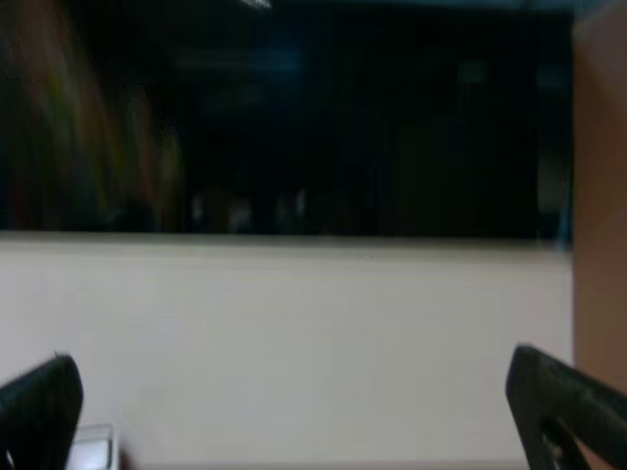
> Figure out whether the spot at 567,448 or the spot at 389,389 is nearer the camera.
The spot at 567,448.
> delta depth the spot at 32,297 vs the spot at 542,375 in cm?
55.2 centimeters.
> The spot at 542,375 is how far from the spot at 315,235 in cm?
60.1 centimeters.
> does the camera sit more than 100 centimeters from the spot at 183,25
Nope.
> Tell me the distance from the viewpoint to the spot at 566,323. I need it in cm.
74.1 centimeters.
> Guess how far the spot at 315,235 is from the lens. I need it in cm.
68.4 centimeters.
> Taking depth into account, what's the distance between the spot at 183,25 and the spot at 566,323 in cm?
79.5 centimeters.
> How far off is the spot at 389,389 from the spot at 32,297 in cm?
59.6 centimeters.
